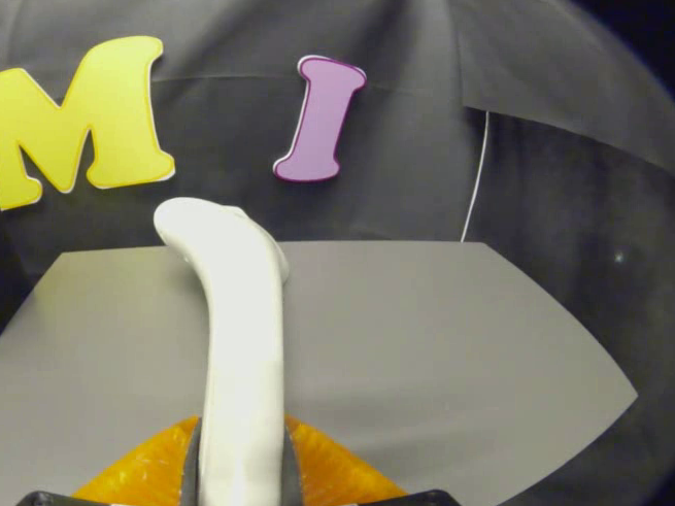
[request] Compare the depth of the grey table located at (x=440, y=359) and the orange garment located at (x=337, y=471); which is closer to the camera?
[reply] The orange garment is nearer the lens.
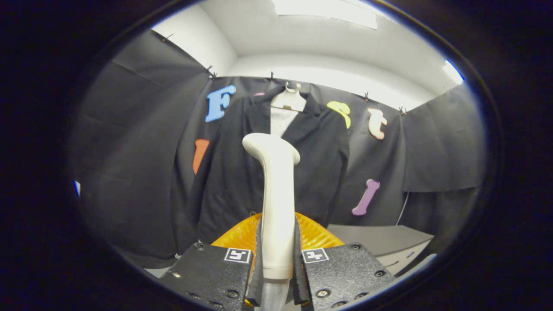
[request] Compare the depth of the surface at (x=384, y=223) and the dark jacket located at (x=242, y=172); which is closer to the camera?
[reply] The dark jacket located at (x=242, y=172) is nearer the lens.
